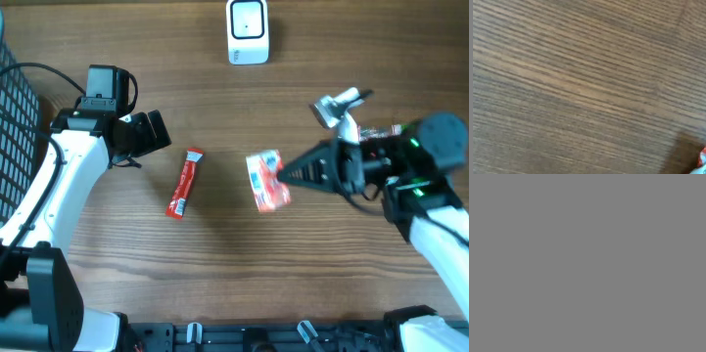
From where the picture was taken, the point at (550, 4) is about 18.3 centimeters away.
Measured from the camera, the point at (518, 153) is 18.7 centimeters away.
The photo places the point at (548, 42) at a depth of 18.4 centimeters.
